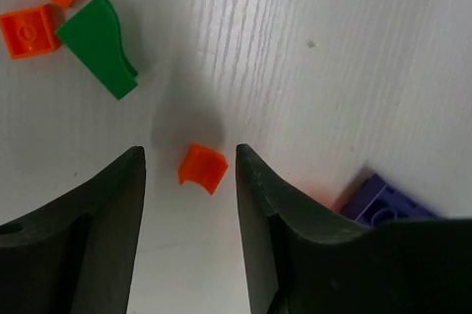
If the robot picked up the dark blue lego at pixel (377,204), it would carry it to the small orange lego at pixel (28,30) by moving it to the left in the frame.
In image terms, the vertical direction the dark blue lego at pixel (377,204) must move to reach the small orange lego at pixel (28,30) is up.
